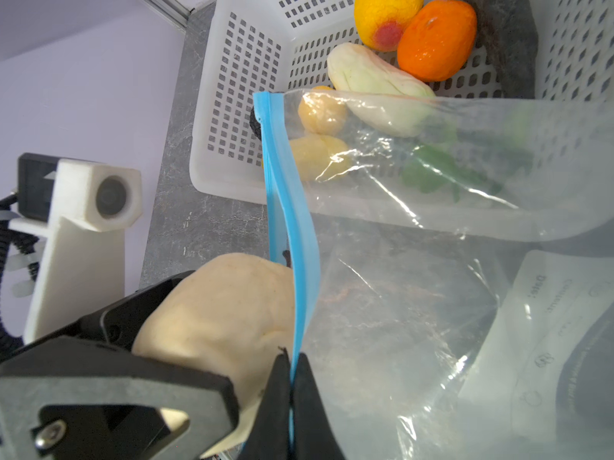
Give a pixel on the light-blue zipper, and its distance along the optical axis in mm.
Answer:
[289, 207], 100 mm

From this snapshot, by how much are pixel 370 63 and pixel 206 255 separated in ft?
1.187

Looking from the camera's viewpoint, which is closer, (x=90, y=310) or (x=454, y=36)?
(x=90, y=310)

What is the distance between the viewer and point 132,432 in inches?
4.61

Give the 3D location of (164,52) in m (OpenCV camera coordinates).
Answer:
(-0.347, -0.405, 0.591)

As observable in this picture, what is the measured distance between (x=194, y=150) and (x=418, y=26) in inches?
10.16

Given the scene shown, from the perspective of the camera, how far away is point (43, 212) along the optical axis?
0.113m

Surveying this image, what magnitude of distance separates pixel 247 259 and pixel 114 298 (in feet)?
0.289

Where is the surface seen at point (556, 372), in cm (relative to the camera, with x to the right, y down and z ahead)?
(14.8, 7.9, 16.8)

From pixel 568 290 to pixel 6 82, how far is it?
0.772m

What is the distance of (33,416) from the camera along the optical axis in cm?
7.9

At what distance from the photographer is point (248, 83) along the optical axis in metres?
0.346

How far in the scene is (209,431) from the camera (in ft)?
0.276

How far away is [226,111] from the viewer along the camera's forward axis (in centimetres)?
33.2

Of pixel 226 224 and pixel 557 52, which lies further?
pixel 226 224

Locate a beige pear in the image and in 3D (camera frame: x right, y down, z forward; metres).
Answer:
(220, 310), at (-0.034, 0.029, 0.099)

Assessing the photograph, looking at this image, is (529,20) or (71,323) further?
(529,20)

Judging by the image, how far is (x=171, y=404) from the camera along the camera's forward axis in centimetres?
8.3

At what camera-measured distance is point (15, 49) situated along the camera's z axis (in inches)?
16.02
